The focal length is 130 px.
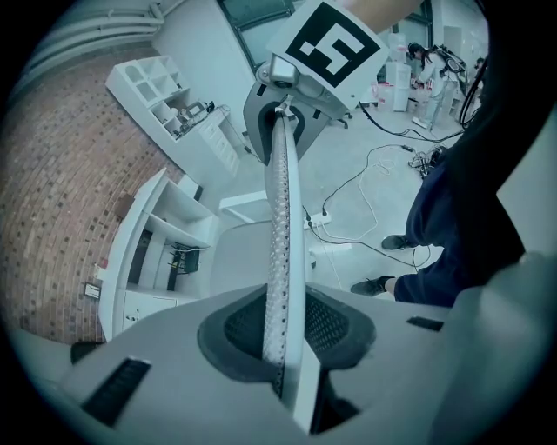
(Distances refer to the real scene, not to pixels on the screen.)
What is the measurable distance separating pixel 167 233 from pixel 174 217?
1.161 feet

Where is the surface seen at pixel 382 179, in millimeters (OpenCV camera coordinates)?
(890, -358, 944)

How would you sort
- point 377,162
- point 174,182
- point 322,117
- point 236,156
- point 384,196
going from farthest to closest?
point 236,156 → point 174,182 → point 377,162 → point 384,196 → point 322,117

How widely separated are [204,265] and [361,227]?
1.379m

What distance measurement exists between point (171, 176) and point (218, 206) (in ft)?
2.429

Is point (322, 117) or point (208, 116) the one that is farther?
point (208, 116)

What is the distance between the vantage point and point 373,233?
2.595 feet

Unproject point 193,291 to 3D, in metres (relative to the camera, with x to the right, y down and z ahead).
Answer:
(-0.819, 0.677, 1.025)

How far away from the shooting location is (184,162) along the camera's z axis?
4.293ft

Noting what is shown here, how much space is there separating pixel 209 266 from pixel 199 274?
0.465ft

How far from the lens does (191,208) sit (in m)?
1.125

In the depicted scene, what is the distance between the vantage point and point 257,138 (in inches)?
6.26

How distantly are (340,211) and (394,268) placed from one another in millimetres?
542

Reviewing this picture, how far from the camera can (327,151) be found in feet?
4.253

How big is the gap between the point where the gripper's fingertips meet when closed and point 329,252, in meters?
0.807

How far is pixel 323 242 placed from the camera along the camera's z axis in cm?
87.9

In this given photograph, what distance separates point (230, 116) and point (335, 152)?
1760 millimetres

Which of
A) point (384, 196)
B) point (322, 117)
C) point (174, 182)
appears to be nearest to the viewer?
point (322, 117)

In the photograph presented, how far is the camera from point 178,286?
109.6 centimetres

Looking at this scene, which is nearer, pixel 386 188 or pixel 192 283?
pixel 386 188

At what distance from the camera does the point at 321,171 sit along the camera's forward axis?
1.183 metres

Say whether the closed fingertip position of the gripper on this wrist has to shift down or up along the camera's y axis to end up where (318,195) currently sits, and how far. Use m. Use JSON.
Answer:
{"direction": "up", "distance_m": 0.269}

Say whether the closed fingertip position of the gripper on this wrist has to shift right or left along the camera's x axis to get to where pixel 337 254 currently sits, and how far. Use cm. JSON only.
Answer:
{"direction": "right", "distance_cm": 37.0}

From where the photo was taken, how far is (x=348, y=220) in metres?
0.892

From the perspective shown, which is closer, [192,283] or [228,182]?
[192,283]

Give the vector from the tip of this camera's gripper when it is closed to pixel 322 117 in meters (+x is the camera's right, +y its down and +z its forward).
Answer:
(0.041, -0.172, 0.014)

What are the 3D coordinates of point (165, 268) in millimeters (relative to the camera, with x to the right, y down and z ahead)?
(-1163, 487, 1046)
